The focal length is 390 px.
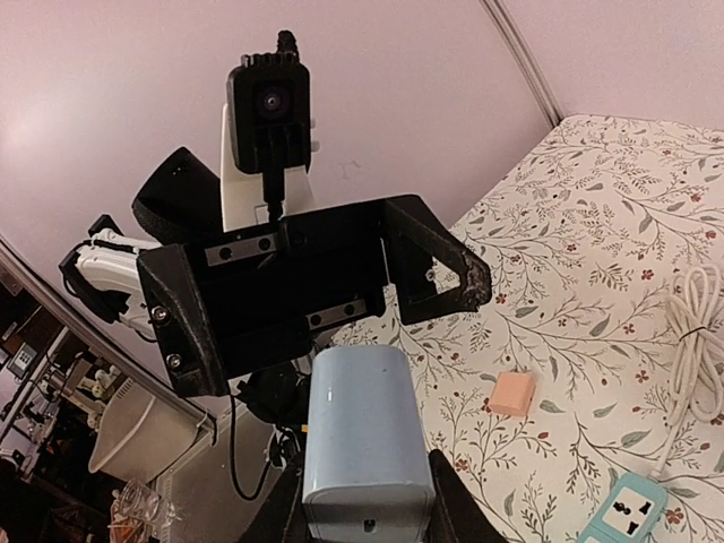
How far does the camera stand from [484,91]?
2.326 ft

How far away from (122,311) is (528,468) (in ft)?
1.691

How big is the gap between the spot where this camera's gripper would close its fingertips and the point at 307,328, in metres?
0.101

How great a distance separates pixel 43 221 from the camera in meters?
0.523

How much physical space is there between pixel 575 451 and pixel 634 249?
0.887ft

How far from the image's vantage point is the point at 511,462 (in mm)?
346

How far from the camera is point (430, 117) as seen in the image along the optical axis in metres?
0.694

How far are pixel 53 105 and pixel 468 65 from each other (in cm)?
77.8

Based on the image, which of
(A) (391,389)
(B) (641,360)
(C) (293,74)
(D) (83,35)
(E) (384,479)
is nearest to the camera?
(E) (384,479)

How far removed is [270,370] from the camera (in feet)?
1.641

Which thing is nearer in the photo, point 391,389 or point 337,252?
point 391,389

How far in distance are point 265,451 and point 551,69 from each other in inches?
36.29

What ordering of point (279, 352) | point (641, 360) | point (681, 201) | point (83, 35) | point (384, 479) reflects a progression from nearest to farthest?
point (384, 479), point (279, 352), point (641, 360), point (681, 201), point (83, 35)

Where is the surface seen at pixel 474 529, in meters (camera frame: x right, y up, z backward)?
(0.020, -0.047, -0.057)

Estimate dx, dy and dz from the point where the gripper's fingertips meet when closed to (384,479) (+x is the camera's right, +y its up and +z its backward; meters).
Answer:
(0.003, 0.013, 0.028)

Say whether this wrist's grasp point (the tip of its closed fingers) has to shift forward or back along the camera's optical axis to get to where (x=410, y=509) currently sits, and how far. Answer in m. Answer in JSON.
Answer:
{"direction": "back", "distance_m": 0.024}

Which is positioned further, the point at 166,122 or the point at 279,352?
the point at 166,122

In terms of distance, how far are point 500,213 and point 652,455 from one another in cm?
48.4

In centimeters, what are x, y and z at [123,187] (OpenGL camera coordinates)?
(-40.9, 13.9, -56.1)

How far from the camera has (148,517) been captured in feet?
2.032

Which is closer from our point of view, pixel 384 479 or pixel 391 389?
pixel 384 479

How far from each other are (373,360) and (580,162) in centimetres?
66.8

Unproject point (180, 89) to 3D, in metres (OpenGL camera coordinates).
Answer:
(-0.302, 0.295, -0.541)

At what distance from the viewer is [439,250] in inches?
6.13

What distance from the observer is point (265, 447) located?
606 millimetres

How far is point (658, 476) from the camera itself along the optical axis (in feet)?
0.768

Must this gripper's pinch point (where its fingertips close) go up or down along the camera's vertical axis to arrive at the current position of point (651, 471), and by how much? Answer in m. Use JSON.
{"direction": "down", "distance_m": 0.126}
